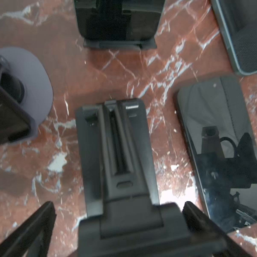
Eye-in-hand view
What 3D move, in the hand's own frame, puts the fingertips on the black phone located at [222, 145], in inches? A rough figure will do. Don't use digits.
right: four inches / up: zero inches / forward: three inches

